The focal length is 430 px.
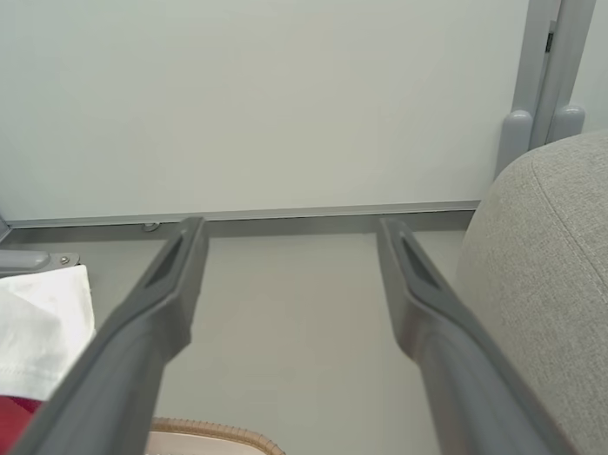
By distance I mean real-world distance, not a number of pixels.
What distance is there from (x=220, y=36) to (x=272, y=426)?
0.523m

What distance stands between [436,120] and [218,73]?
1.076 feet

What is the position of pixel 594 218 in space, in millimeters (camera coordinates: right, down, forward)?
(193, -6, 294)

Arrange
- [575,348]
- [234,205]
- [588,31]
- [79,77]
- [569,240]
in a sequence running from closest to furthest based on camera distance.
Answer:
[575,348] → [569,240] → [588,31] → [79,77] → [234,205]

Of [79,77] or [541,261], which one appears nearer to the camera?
[541,261]

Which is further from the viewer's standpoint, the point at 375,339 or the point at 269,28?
the point at 375,339

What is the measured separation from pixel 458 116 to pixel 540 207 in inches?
13.18

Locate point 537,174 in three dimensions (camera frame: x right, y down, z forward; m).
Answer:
(0.190, -0.044, 0.358)

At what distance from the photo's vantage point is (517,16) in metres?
0.537

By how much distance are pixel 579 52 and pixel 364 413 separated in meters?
0.546

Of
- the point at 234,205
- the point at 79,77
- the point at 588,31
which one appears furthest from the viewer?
the point at 234,205

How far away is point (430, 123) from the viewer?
2.093 feet

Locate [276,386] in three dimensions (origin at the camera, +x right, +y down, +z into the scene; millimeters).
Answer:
(-39, 215, 592)

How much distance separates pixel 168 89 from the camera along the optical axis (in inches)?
24.67

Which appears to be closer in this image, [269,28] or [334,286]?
[269,28]

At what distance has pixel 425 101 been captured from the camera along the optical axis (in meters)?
0.615

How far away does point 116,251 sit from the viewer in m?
0.844

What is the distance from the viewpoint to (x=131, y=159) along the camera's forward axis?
2.337 feet

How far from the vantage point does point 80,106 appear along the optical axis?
65.3 cm

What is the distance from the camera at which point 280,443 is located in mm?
534

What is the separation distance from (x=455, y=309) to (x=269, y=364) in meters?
0.571

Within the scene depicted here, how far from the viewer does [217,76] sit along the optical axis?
2.000ft

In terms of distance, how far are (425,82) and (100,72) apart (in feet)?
1.582
